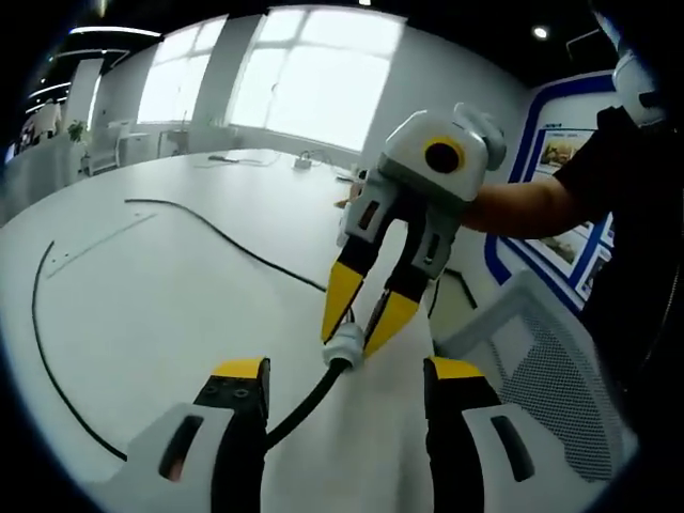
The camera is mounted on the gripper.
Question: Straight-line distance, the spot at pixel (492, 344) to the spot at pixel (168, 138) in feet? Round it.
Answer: My estimate is 12 ft.

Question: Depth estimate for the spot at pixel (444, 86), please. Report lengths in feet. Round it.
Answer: 5 ft.

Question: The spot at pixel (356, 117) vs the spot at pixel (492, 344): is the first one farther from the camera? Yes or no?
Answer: Yes.

